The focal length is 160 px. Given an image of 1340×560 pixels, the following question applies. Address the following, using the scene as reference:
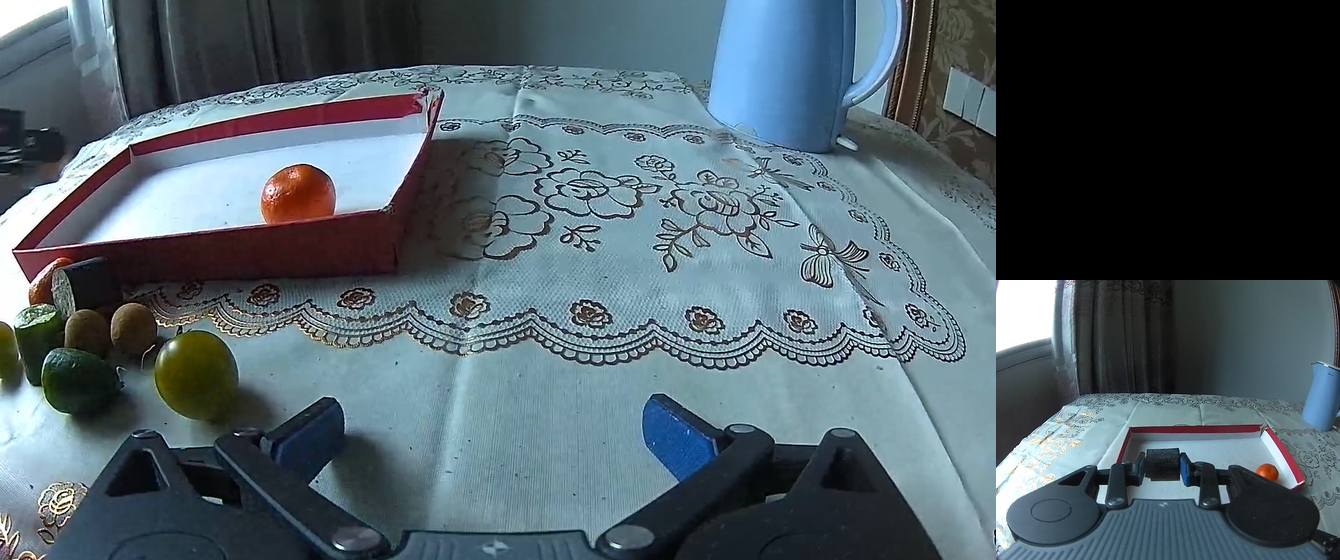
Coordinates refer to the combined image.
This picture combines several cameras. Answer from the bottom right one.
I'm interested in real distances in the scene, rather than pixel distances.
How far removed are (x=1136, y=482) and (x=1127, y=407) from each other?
16.67 inches

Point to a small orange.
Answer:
[1267, 472]

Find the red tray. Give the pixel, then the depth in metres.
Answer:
(1284, 450), 0.254 metres

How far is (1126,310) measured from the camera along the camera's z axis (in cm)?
71.9

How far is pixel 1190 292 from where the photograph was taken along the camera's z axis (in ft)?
3.178

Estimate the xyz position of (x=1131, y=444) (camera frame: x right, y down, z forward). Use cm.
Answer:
(-6.8, 5.7, 32.4)

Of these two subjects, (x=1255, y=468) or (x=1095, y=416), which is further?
(x=1095, y=416)

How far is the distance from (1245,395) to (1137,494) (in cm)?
112.0

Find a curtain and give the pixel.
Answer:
[1122,335]

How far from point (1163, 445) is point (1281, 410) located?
19.35 inches

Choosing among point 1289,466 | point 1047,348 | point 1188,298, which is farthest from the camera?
point 1188,298

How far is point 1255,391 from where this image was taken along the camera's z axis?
1037 millimetres

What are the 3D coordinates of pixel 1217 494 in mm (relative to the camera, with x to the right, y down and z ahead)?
(25, 36, 65)

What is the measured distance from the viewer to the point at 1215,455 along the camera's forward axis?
30.0 cm

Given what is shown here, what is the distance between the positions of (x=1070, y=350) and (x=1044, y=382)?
0.741 feet

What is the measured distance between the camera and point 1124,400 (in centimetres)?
55.2

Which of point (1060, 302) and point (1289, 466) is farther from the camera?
point (1060, 302)

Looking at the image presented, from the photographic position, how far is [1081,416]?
1.504 feet

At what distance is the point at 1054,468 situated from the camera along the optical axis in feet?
0.842

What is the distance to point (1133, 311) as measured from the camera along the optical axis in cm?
75.4
